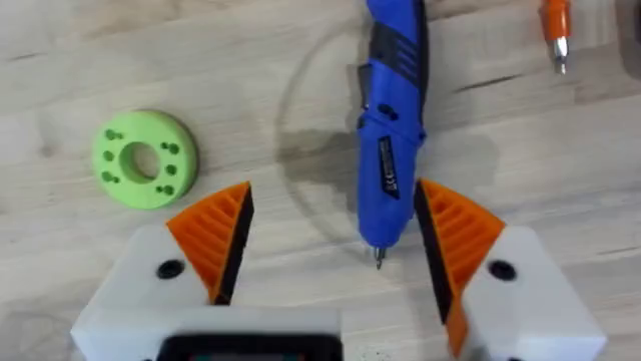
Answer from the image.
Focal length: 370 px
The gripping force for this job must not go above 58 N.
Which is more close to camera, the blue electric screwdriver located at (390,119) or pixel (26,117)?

the blue electric screwdriver located at (390,119)

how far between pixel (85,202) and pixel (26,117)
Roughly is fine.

about 4 inches

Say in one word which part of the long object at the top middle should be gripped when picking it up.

Handle

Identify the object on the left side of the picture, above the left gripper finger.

A green ring with small holes

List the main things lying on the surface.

Blue electric screwdriver, green ring, orange metal-tipped tool

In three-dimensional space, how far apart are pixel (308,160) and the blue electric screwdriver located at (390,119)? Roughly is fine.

about 3 inches

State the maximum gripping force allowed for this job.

The maximum gripping force allowed is 58 N.

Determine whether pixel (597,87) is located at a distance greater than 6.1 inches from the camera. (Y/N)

Y

